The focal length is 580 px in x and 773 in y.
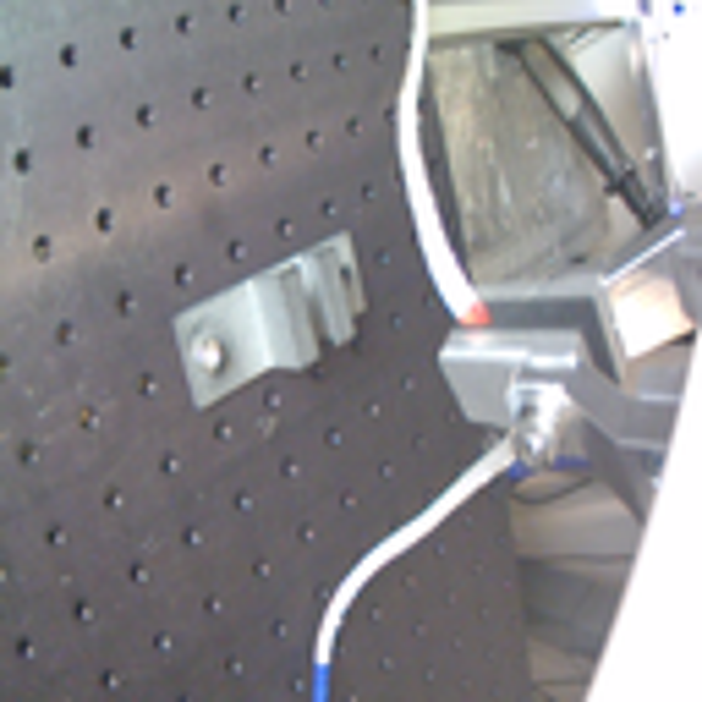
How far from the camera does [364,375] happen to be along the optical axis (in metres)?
0.280

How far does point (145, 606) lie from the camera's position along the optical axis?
0.699 feet

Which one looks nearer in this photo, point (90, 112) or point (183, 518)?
point (90, 112)

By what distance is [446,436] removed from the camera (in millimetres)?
316

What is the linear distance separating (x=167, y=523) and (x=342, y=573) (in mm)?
93

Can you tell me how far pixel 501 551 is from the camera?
35.0 centimetres

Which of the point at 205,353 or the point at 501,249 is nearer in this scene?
the point at 205,353

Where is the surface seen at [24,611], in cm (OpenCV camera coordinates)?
(-11.9, 7.3, 18.4)

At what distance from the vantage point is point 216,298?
0.752 feet

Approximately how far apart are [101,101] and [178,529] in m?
0.130

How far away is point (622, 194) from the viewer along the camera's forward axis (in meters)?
0.512

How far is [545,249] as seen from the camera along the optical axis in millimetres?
609

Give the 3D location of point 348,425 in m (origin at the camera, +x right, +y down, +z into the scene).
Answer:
(0.001, 0.027, 0.274)

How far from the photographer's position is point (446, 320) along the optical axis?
315 millimetres

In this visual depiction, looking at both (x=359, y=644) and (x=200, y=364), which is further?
(x=359, y=644)

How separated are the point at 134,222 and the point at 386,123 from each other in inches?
5.42

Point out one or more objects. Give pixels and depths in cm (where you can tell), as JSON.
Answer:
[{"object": "cable", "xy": [436, 222]}, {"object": "fixture", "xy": [276, 315], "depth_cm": 22.8}]

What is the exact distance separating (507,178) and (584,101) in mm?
100
